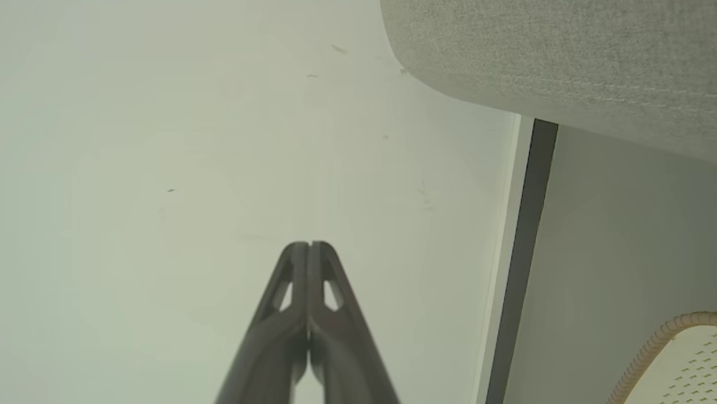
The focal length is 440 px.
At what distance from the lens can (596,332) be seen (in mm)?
653

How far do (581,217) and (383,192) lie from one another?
0.993 feet

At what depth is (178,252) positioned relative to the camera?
0.649m

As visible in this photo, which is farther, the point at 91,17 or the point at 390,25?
the point at 91,17

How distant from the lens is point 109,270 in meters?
0.634

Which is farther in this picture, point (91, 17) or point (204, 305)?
point (204, 305)

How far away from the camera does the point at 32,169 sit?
56.3 centimetres

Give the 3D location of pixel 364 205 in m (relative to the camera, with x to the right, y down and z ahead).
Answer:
(0.006, 0.005, 0.688)

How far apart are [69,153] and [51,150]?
0.023m

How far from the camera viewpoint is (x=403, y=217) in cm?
70.8

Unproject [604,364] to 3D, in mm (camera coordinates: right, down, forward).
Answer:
(364, 241, 639)

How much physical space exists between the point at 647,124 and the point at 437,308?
62.7 cm

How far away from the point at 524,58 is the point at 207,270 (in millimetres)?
572

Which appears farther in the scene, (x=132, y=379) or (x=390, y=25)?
(x=132, y=379)

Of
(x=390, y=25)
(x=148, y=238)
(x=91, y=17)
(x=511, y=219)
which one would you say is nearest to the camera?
(x=390, y=25)

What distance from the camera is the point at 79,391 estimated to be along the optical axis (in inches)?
27.08

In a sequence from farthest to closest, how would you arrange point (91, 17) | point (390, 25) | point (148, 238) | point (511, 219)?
1. point (511, 219)
2. point (148, 238)
3. point (91, 17)
4. point (390, 25)

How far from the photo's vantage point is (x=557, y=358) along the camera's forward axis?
0.740 m

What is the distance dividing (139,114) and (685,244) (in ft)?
2.305

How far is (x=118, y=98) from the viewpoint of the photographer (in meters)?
0.562

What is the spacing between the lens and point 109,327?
663 millimetres

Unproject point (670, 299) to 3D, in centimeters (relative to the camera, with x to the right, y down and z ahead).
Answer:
(38.1, 11.9, 53.7)

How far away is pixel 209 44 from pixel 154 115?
12.2 centimetres
